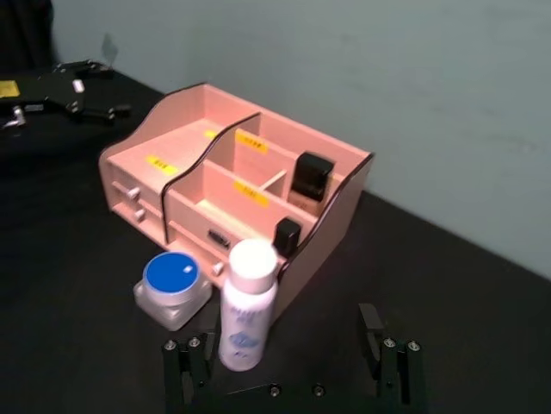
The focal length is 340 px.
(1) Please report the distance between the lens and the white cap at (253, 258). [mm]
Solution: The camera is 250 mm from the white cap at (253, 258).
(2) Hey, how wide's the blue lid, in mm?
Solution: Something like 52 mm.
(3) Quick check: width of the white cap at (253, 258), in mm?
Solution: It measures about 34 mm.
